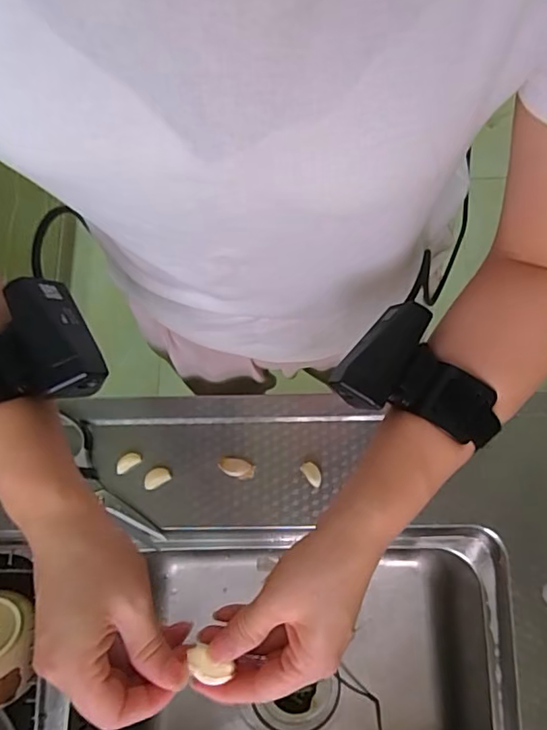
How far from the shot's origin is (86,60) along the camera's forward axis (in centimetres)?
21.1

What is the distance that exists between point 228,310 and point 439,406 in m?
0.172

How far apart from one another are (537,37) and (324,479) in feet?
1.282

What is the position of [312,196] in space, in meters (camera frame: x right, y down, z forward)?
(0.019, -0.077, 0.251)

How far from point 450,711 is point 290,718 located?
19.5 cm

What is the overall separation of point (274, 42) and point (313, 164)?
4.9 cm

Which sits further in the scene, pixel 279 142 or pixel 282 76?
pixel 279 142

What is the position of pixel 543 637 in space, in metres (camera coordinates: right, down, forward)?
(0.246, 0.249, 0.448)

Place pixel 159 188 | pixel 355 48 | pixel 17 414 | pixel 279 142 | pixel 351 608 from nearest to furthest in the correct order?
pixel 355 48
pixel 279 142
pixel 159 188
pixel 351 608
pixel 17 414

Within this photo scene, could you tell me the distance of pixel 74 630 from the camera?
272 mm

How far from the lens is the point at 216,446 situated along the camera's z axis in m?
0.531

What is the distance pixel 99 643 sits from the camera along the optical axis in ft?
0.898

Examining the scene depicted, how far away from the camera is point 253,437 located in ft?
1.730

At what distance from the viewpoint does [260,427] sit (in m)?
0.530

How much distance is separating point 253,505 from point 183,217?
318 millimetres

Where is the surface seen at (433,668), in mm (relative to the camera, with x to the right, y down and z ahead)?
(193, 366, 606)

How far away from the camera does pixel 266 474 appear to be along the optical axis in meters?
0.517

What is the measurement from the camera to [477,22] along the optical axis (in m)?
0.186

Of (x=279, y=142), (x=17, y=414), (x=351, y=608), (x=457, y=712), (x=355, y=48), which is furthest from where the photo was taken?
(x=457, y=712)

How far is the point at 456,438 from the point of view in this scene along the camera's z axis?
0.292 meters

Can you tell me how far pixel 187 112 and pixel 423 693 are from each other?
66.3 cm

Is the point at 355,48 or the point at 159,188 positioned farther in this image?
the point at 159,188
